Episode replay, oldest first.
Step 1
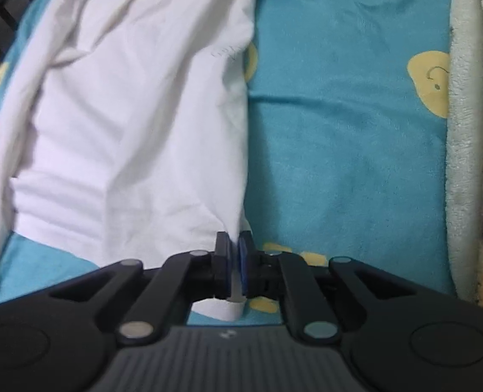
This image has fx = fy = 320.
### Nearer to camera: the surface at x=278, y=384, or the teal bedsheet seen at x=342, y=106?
surface at x=278, y=384

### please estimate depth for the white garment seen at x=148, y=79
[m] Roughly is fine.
0.23

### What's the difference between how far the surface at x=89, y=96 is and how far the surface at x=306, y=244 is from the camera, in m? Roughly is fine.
0.06

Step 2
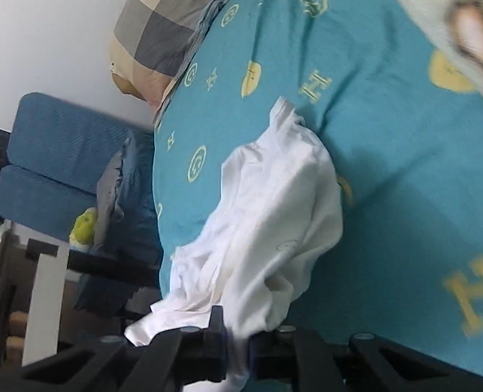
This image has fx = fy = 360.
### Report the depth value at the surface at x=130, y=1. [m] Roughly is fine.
1.05

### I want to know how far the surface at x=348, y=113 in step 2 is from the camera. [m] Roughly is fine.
0.39

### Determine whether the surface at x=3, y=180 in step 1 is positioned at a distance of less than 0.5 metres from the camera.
yes

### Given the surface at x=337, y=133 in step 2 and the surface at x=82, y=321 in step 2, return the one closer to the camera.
surface at x=337, y=133 in step 2

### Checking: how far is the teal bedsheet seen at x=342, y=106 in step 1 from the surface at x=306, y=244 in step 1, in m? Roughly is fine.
0.11

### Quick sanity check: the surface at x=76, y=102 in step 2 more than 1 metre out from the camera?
yes

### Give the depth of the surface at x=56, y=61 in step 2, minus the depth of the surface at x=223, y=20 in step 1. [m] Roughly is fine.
1.00

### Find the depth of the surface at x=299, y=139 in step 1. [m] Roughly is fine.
0.23

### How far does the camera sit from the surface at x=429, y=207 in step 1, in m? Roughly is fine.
0.20

